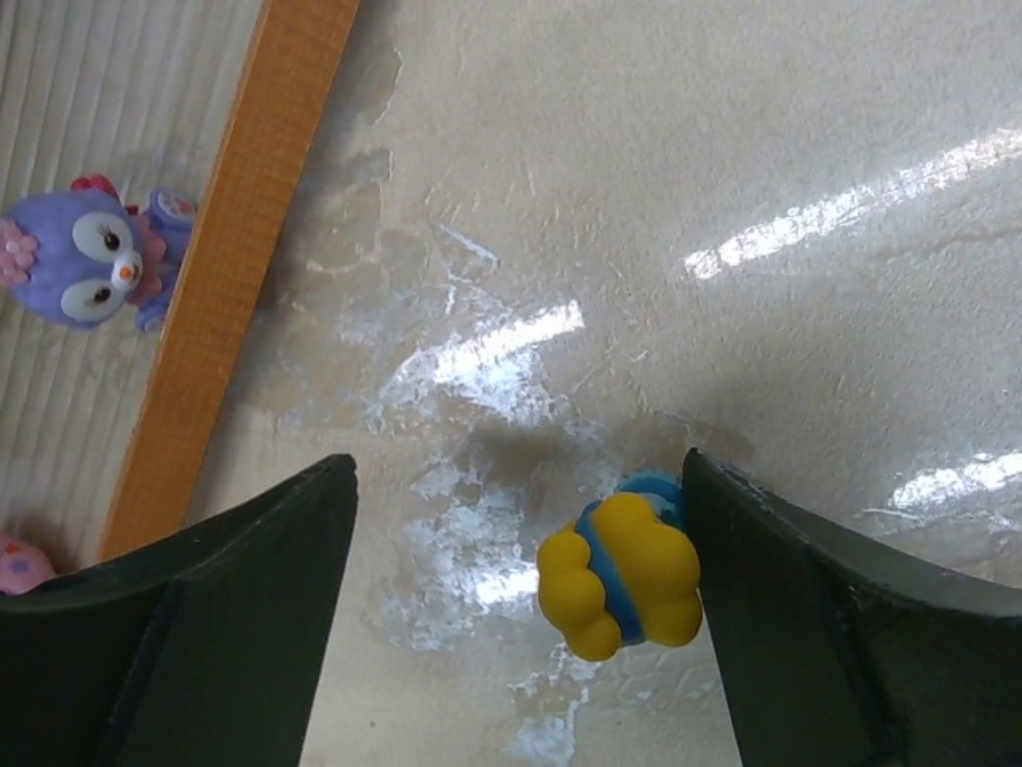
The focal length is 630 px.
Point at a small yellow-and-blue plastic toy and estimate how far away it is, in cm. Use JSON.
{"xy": [618, 571], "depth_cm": 11.3}
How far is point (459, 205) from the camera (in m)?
0.167
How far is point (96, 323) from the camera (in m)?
0.170
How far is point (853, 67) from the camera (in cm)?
13.1
